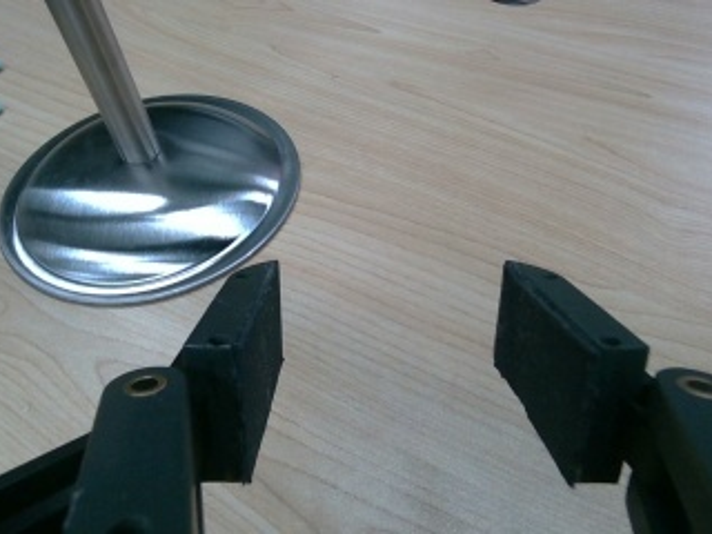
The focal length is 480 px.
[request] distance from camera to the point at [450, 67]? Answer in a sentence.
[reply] The range from the camera to the point at [450, 67] is 30.4 centimeters.
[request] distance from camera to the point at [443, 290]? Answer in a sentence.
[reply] The range from the camera to the point at [443, 290] is 20.3 centimeters.
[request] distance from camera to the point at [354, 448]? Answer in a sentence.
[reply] The range from the camera to the point at [354, 448] is 16.4 centimeters.
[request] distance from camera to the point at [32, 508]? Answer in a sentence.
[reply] The range from the camera to the point at [32, 508] is 6.1 centimeters.
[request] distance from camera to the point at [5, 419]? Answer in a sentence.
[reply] The range from the camera to the point at [5, 419] is 17.0 centimeters.
